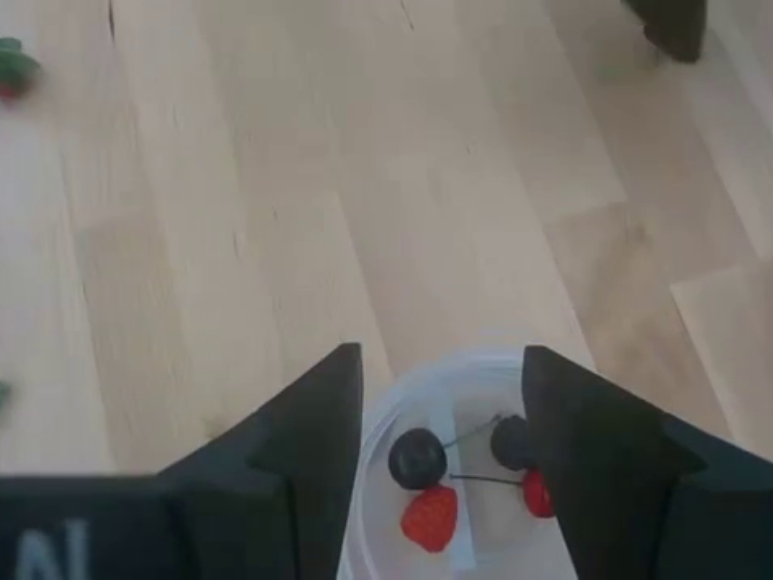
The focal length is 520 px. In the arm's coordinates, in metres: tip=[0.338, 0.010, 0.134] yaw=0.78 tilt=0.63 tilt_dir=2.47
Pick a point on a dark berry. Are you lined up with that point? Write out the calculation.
Dark berry: at (509, 437)
Going straight down, the gripper lands at: (450, 405)
Offset right in the image ≈ 0.026 m
Offset up in the image ≈ -0.013 m
Image right, in the arm's axes = (cos(yaw), sin(yaw)) = (cos(0.78), sin(0.78)) = (0.711, 0.703)
Image up, in the arm's axes = (-sin(yaw), cos(yaw)) = (-0.703, 0.711)
Move = offset right × image right + offset up × image up = 0.026 × (0.711, 0.703) + (-0.013) × (-0.703, 0.711) = (0.028, 0.009) m
Goal = tip + move = (0.338, 0.010) + (0.028, 0.009) = (0.366, 0.019) m
Length of the move = √(0.028² + 0.009²) = 0.029 m
Lined up (within 0.02 m)? 0.029 ≥ 0.02, so no
